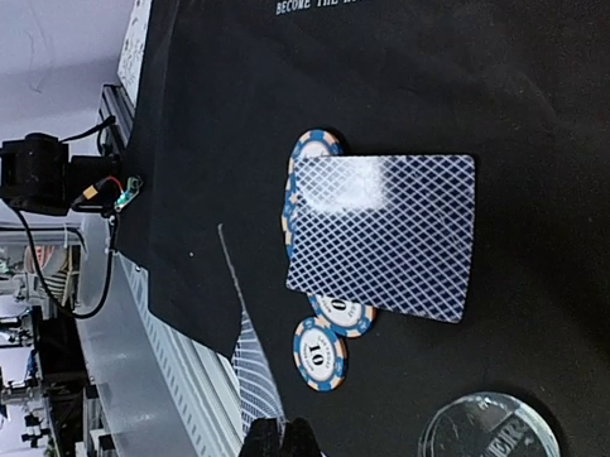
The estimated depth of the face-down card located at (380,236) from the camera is 17 centimetres.
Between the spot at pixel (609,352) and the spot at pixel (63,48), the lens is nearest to the spot at pixel (609,352).
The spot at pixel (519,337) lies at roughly 13 centimetres from the camera.
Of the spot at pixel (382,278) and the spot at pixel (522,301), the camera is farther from the spot at pixel (382,278).
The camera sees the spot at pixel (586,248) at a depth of 12 centimetres.
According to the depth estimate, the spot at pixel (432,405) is 16 centimetres from the camera.
